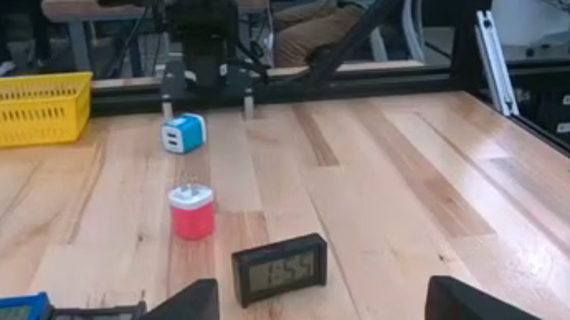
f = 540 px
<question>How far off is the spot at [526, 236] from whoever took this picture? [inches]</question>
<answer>16 in</answer>
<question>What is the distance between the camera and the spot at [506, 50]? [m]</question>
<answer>0.85 m</answer>
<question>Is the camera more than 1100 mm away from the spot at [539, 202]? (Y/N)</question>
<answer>N</answer>
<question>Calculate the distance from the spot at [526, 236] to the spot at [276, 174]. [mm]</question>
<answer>236 mm</answer>
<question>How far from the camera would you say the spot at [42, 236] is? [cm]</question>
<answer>43 cm</answer>
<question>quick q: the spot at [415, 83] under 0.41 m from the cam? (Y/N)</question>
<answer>N</answer>
